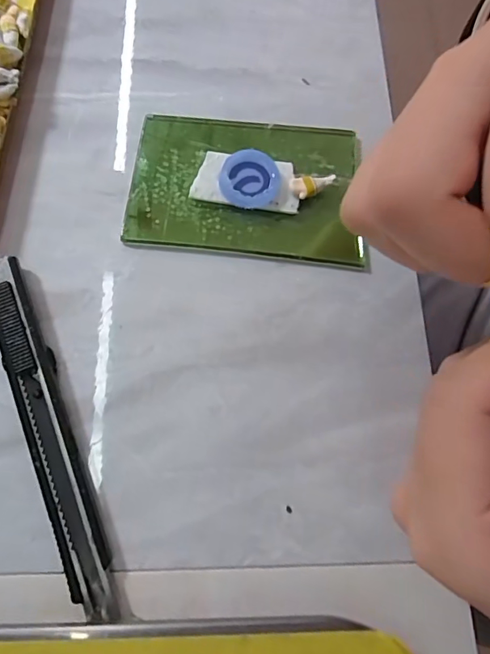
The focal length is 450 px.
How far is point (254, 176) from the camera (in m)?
0.196
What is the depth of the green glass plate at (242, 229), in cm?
20.3
